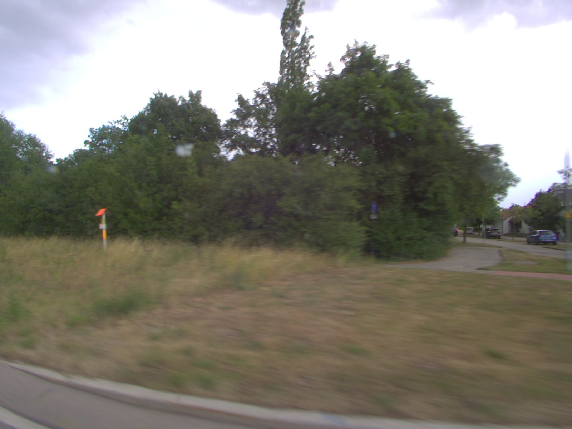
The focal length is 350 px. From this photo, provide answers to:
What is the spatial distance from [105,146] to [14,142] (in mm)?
8310

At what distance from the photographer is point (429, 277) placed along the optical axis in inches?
387

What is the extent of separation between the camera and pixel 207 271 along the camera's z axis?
861 centimetres

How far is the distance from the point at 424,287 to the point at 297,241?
6.26 m

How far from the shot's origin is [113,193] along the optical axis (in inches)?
690

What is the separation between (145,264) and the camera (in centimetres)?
838

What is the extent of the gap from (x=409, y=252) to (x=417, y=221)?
5.36 feet

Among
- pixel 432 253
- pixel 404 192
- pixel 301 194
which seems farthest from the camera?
pixel 404 192

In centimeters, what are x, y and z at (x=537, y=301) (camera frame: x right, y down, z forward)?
(491, 163, 707)

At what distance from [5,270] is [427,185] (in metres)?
17.6

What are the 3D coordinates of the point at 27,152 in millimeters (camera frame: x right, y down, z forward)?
(-22548, -5235, 29670)

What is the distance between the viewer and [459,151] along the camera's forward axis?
18.4 meters

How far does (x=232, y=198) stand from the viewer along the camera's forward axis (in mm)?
14747

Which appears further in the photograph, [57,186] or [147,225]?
[57,186]

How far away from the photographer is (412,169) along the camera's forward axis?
1844cm

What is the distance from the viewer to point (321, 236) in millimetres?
13401

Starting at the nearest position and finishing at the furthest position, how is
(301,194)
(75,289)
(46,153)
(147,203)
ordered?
1. (75,289)
2. (301,194)
3. (147,203)
4. (46,153)

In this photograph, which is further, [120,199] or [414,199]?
[414,199]

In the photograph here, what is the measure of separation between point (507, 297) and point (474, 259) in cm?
1382

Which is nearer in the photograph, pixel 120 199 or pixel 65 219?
pixel 120 199

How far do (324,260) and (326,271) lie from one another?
458 millimetres

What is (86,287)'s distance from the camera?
7.99 m

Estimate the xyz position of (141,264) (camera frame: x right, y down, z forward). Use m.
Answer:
(-3.79, 1.27, 9.00)
